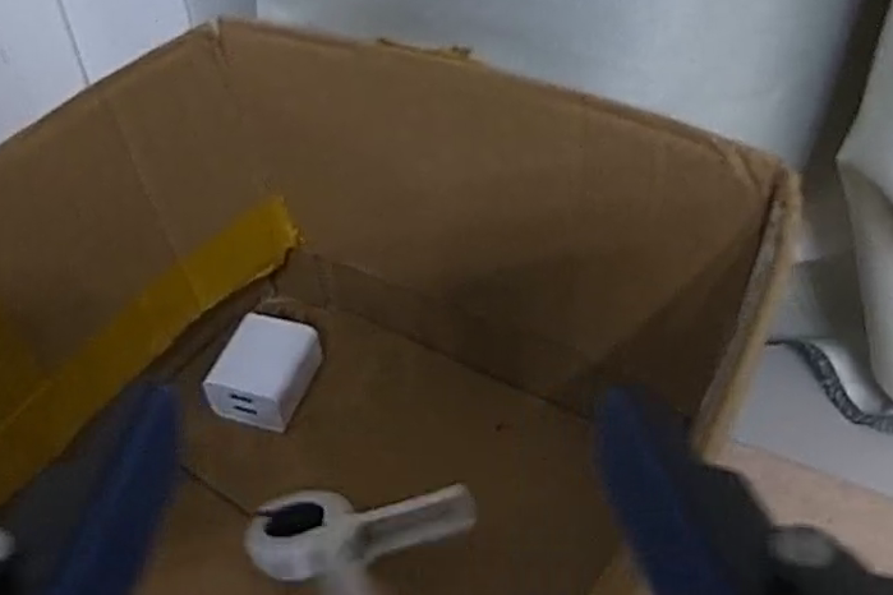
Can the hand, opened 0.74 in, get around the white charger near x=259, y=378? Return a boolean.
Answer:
False
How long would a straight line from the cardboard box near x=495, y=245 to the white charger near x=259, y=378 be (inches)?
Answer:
4.7 in
